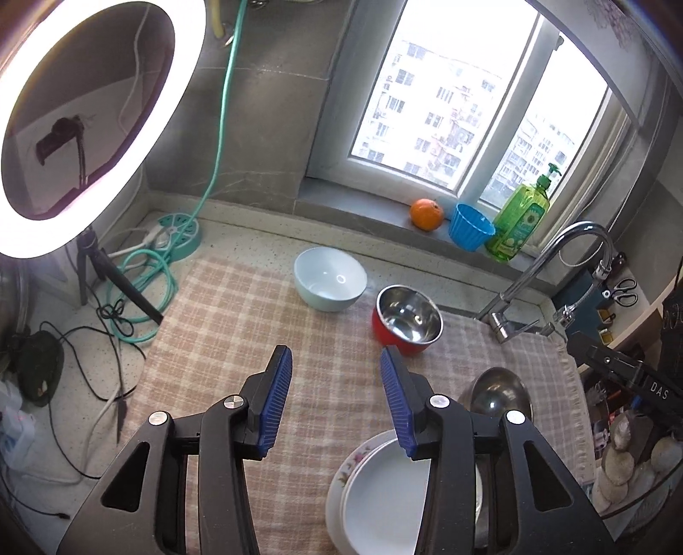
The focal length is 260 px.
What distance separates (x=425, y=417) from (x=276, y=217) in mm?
495

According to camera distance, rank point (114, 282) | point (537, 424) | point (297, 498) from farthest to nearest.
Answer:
point (537, 424) > point (114, 282) > point (297, 498)

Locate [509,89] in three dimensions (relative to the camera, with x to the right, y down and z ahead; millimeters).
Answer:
(388, -436, 371)

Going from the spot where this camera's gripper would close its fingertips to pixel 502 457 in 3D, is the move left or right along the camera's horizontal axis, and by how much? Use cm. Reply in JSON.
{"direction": "right", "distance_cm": 4.8}

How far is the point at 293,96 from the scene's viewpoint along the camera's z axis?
0.34 metres

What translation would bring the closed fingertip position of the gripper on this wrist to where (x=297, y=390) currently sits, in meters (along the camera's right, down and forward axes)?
(-0.050, 0.101, 0.180)

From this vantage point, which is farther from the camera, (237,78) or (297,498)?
(237,78)

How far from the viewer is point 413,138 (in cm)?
51.5

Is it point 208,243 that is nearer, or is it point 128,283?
point 128,283

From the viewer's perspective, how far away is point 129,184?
0.38m

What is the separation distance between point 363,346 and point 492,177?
0.55m

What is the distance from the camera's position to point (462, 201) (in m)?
0.59

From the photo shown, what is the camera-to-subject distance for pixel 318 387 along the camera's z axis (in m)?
0.32

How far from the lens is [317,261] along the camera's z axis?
0.41 m

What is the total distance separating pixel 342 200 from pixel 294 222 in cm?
11.2

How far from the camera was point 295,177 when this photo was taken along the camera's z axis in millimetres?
455

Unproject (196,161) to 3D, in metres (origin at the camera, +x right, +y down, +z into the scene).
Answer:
(-0.278, -0.241, 0.425)

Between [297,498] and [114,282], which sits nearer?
[297,498]

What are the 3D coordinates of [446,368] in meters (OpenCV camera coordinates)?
(0.181, 0.140, 0.391)

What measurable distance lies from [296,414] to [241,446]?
0.837ft

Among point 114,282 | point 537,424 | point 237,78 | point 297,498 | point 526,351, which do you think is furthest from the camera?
point 526,351

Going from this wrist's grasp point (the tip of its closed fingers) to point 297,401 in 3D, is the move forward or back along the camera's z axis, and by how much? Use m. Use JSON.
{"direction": "forward", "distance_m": 0.170}

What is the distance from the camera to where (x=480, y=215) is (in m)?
0.56

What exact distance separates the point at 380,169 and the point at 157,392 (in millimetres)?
598

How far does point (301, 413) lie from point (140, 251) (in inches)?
13.11

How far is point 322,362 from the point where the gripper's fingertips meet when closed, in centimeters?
22.8

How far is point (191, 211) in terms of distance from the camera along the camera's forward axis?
0.49 m
